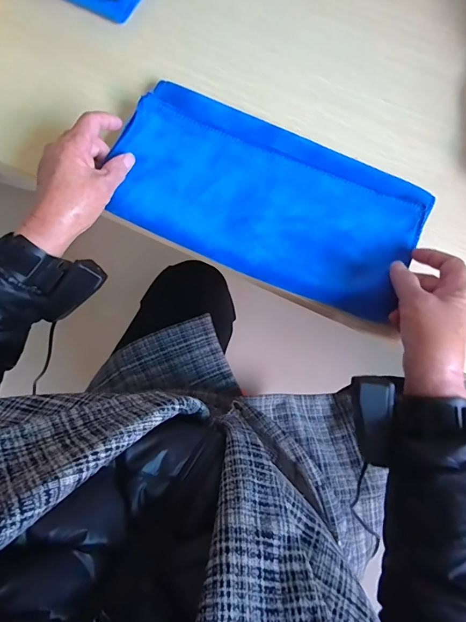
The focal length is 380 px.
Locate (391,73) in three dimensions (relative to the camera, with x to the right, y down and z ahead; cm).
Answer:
(18.8, -28.2, 45.2)

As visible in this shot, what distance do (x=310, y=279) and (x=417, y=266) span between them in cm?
11.1

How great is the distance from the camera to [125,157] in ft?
1.289

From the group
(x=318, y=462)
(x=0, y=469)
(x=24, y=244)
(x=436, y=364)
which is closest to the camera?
(x=0, y=469)

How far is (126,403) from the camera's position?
0.233 m

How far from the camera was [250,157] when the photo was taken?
41.6cm

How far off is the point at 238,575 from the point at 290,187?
0.351m

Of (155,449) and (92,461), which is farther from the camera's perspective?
(155,449)

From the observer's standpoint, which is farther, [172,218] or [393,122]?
[393,122]

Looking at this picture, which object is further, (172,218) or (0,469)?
(172,218)

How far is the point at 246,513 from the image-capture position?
0.187 m

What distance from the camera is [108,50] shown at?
53.5 cm

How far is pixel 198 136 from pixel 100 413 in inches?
12.81

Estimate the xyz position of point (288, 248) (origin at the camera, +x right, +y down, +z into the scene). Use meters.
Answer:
(0.056, -0.063, 0.386)

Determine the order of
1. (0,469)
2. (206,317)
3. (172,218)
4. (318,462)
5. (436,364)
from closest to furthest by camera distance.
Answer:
(0,469)
(436,364)
(172,218)
(318,462)
(206,317)

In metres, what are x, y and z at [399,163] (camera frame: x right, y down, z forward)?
(0.190, -0.169, 0.434)

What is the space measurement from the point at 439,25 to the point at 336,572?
0.619 m

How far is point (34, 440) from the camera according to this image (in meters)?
0.195

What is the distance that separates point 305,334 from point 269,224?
2.452 ft

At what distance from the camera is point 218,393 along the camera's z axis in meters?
0.540

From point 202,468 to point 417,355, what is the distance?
0.198 meters

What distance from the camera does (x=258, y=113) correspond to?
45.2 cm

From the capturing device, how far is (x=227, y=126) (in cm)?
42.7
